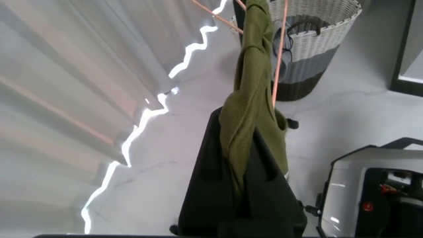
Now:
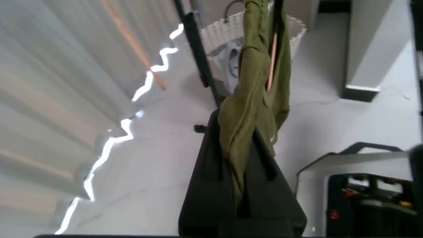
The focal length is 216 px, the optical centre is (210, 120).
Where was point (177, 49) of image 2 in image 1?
[217, 27]
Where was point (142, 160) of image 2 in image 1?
[175, 134]
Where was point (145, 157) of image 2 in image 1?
[178, 132]
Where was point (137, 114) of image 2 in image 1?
[172, 90]
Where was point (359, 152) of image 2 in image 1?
[406, 148]
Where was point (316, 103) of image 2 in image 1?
[360, 93]
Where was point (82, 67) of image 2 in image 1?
[128, 40]
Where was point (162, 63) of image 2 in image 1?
[201, 41]
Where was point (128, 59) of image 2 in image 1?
[169, 35]
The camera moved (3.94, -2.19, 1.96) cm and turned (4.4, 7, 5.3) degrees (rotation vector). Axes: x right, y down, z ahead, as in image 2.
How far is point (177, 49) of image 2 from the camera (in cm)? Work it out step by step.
Match in image 1: (217, 27)
Lens distortion: small
Corrected for the turn = (217, 27) rotated by (-4.4, -7, -5.3) degrees = (183, 47)
Disparity in x = 183 - 177 = 6 px, too small to triangulate
Estimated depth ~ 163.7 cm
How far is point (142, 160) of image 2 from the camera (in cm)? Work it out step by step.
Match in image 1: (175, 134)
Lens distortion: small
Corrected for the turn = (175, 134) rotated by (-4.4, -7, -5.3) degrees = (149, 156)
Disparity in x = 149 - 142 = 7 px, too small to triangulate
Estimated depth ~ 125.0 cm
